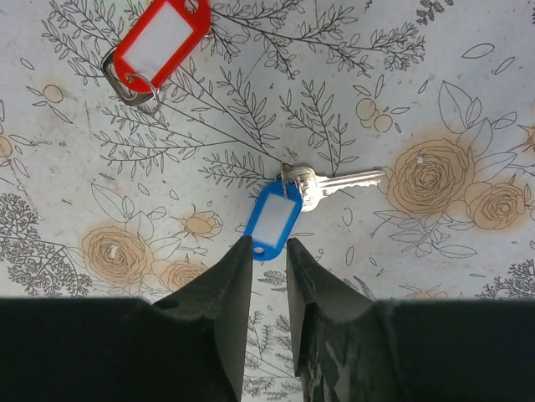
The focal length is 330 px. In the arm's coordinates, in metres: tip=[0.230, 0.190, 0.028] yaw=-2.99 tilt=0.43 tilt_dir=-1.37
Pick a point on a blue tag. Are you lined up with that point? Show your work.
Blue tag: pixel (276, 213)
Going straight down, the gripper lands at: (270, 222)
Error right in the image ≈ 0.004 m
Error up in the image ≈ 0.004 m
Image right, in the arm's axes = (cos(yaw), sin(yaw)) = (cos(-2.99), sin(-2.99)) = (-0.989, -0.151)
Image up, in the arm's axes = (-sin(yaw), cos(yaw)) = (0.151, -0.989)
Move = error right × image right + error up × image up = 0.004 × (-0.989, -0.151) + 0.004 × (0.151, -0.989) = (-0.003, -0.005) m
Goal = tip + move = (0.230, 0.190) + (-0.003, -0.005) = (0.227, 0.185) m
Length of the move = √((-0.003)² + (-0.005)²) = 0.006 m
Lined up (within 0.02 m)? 0.006 < 0.02, so yes
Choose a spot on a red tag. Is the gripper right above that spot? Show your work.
Red tag: pixel (168, 31)
Going straight down, the gripper lands at: (270, 222)
Error right in the image ≈ -0.039 m
Error up in the image ≈ 0.088 m
Image right, in the arm's axes = (cos(yaw), sin(yaw)) = (cos(-2.99), sin(-2.99)) = (-0.989, -0.151)
Image up, in the arm's axes = (-sin(yaw), cos(yaw)) = (0.151, -0.989)
Move = error right × image right + error up × image up = -0.039 × (-0.989, -0.151) + 0.088 × (0.151, -0.989) = (0.052, -0.081) m
Goal = tip + move = (0.230, 0.190) + (0.052, -0.081) = (0.282, 0.109) m
Length of the move = √(0.052² + (-0.081)²) = 0.096 m
Lined up (within 0.02 m)? 0.096 ≥ 0.02, so no
